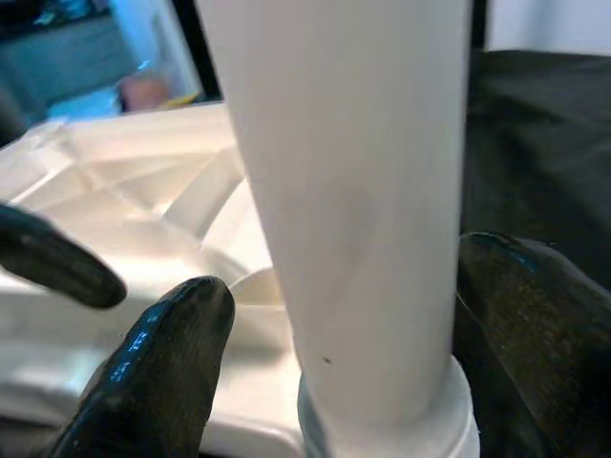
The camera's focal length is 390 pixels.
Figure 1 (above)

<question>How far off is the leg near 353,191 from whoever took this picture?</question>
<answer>55 millimeters</answer>
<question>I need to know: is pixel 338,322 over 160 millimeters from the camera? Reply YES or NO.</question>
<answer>NO</answer>
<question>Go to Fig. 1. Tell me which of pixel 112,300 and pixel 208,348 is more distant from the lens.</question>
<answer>pixel 112,300</answer>
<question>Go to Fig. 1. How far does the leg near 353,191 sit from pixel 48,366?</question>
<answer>226 millimeters</answer>
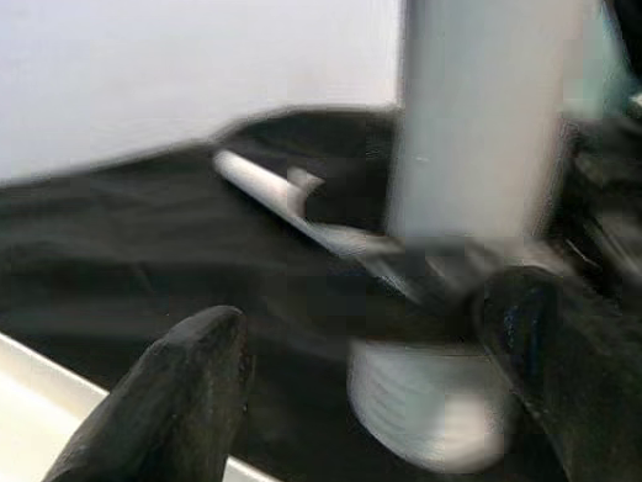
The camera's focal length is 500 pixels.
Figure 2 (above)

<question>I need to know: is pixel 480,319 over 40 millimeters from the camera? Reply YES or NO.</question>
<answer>YES</answer>
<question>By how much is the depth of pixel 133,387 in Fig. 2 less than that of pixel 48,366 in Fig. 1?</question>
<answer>138 millimeters</answer>
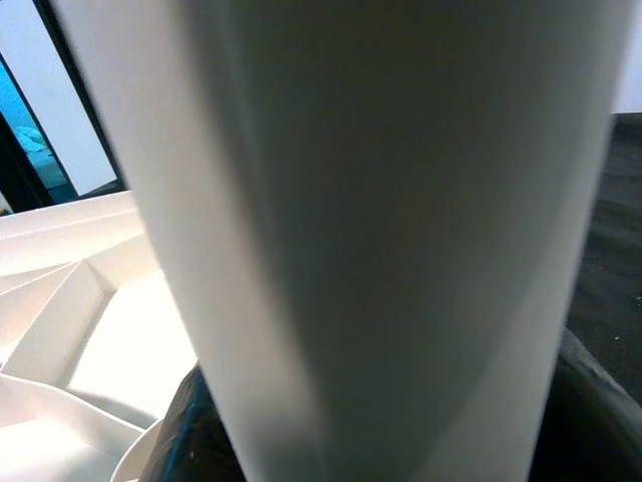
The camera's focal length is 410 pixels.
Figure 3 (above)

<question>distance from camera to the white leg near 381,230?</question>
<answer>48 millimeters</answer>
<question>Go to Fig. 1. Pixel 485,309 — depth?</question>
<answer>84 millimeters</answer>
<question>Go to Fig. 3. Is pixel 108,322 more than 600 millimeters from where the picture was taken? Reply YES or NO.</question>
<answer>NO</answer>
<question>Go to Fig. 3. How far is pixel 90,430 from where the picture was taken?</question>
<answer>197 millimeters</answer>
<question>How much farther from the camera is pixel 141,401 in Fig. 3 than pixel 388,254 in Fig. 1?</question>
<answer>165 millimeters</answer>
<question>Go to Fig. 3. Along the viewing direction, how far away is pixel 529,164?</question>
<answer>52 millimeters</answer>
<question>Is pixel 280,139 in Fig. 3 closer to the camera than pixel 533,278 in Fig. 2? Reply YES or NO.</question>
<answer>YES</answer>
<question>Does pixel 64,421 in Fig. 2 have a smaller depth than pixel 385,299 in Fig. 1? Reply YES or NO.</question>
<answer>NO</answer>
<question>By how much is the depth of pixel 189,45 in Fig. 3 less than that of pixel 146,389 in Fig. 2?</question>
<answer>22 millimeters</answer>
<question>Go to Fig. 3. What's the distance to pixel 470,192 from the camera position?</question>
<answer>48 millimeters</answer>
